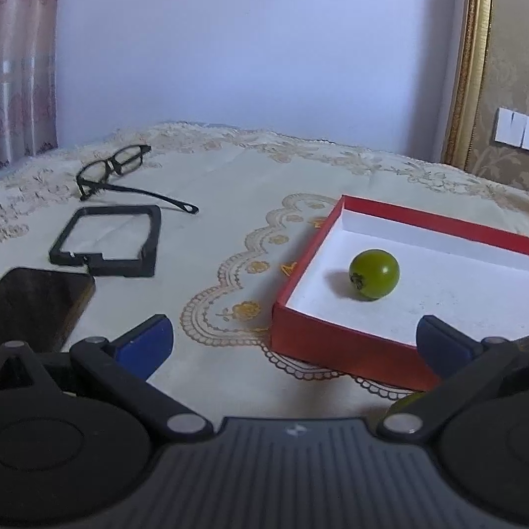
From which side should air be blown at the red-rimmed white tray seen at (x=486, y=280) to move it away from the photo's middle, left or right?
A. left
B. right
A
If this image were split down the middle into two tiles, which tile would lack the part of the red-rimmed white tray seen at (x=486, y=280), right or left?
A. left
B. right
A
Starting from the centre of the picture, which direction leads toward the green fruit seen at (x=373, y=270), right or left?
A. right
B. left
A
